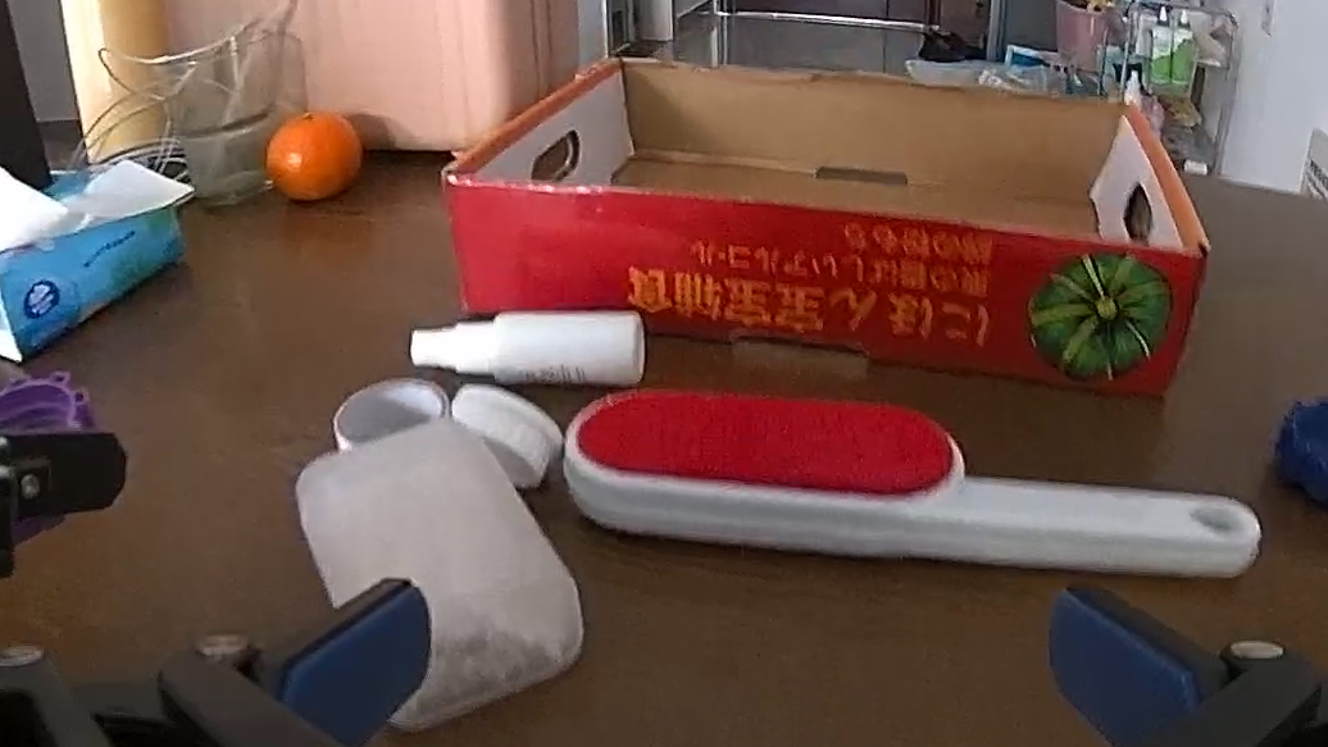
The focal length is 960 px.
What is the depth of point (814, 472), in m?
0.294
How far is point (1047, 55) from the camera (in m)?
2.720
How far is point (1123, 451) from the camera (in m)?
0.351
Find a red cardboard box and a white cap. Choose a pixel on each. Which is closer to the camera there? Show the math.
Red cardboard box: pixel (906, 222), depth ≈ 36.3 cm
White cap: pixel (522, 436), depth ≈ 30.9 cm
Comparison: 30.9 < 36.3
Closer to the camera: white cap
